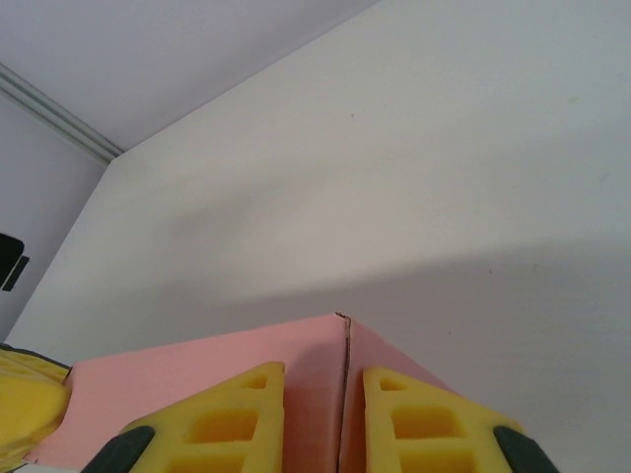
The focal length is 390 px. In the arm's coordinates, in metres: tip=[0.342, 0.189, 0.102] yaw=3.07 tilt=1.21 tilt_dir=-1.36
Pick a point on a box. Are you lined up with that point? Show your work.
Box: at (197, 379)
Spot straight below the gripper: (321, 382)
Offset right in the image ≈ -0.035 m
Offset up in the image ≈ 0.004 m
Image right, in the arm's axes = (cos(yaw), sin(yaw)) = (cos(3.07), sin(3.07)) = (-0.997, 0.072)
Image up, in the arm's axes = (-sin(yaw), cos(yaw)) = (-0.072, -0.997)
Move = offset right * image right + offset up * image up = -0.035 * (-0.997, 0.072) + 0.004 * (-0.072, -0.997) = (0.035, -0.007) m
Target = tip + move = (0.342, 0.189) + (0.035, -0.007) = (0.377, 0.182) m
Length of the move = sqrt(0.035^2 + (-0.007)^2) = 0.036 m
Lined up (within 0.02 m)? 0.036 >= 0.02, so no
